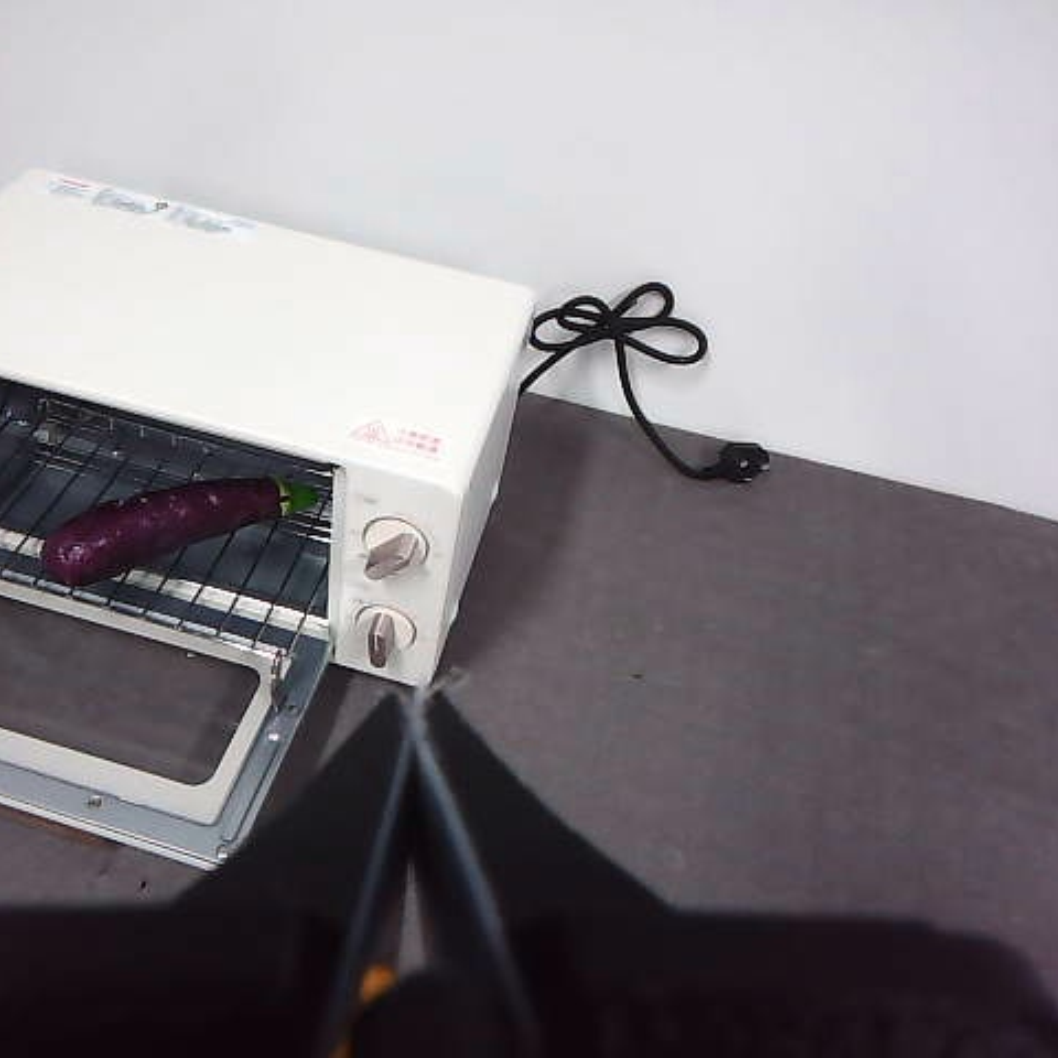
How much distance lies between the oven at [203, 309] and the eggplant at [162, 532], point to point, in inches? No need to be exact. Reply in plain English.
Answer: roughly 5 inches
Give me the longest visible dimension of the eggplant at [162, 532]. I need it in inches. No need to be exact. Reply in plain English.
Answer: About 7 inches.
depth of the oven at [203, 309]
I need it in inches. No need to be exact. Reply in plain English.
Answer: Maybe 24 inches.
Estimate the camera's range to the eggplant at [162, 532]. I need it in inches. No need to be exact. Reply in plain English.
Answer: The depth is 23 inches.
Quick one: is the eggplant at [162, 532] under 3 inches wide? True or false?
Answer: True.
